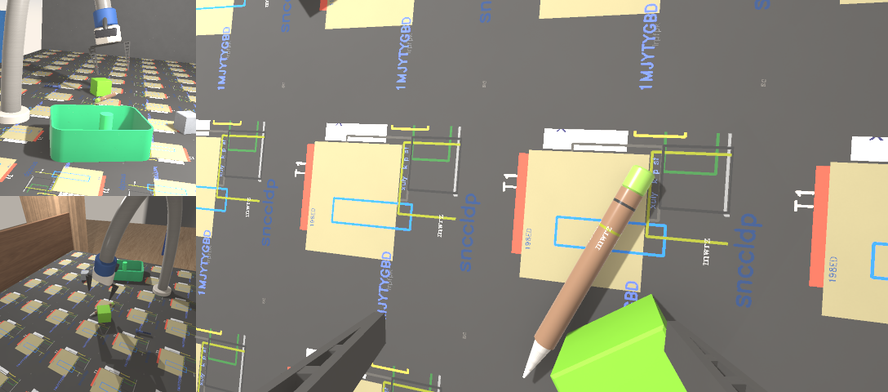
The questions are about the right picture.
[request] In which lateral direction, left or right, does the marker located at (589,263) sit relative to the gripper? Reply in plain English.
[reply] Relative to my fingers, the marker located at (589,263) is on my right.
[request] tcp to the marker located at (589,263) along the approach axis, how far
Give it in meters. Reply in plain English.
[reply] Measured along the approach axis, the fingertips are short of the marker located at (589,263) by 0.068 meters.
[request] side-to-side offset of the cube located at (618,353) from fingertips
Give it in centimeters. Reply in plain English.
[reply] The side offset from the fingertips to the cube located at (618,353) works out to 3.6 centimeters right.
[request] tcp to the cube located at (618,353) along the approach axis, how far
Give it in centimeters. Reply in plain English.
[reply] In the pointing direction, the distance still to close between the jaws and the cube located at (618,353) is 2.1 centimeters.
